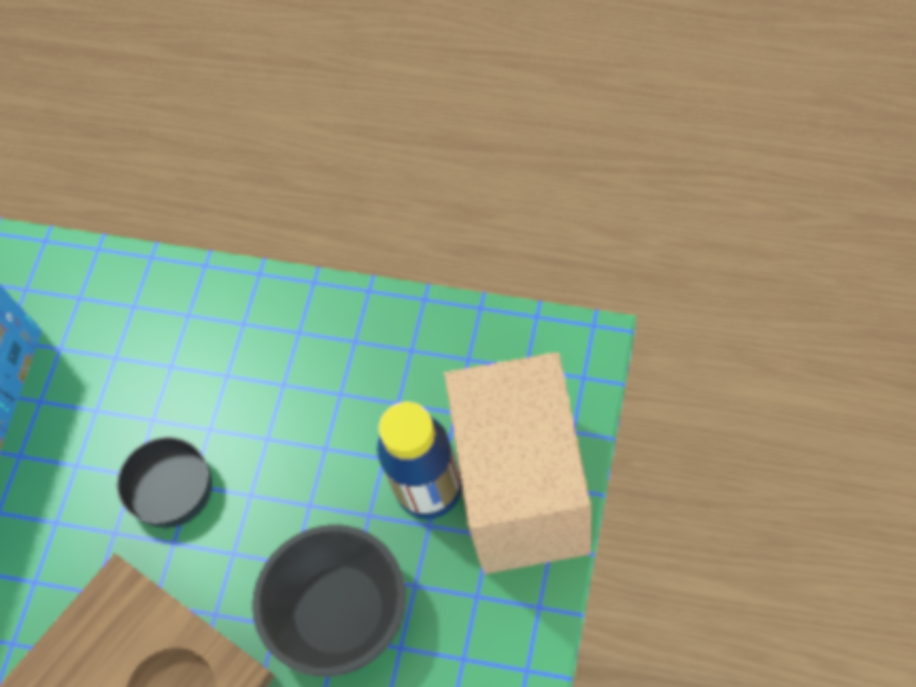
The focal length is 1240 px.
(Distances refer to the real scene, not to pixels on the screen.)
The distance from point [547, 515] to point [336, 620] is 17 centimetres.
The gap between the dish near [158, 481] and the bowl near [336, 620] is 7 centimetres.
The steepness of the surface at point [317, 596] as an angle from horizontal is 0 deg.
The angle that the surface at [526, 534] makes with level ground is 90 deg.
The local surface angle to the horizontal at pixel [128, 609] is 0 deg.
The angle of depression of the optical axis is 64 deg.
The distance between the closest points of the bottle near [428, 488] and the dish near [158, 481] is 12 centimetres.
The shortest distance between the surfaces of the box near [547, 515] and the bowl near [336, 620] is 5 centimetres.
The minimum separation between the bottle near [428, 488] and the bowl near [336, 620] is 3 centimetres.
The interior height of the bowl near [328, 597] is 3 centimetres.
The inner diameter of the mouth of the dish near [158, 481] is 6 centimetres.
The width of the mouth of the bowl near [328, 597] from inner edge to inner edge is 8 centimetres.
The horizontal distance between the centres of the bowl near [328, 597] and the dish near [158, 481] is 14 centimetres.
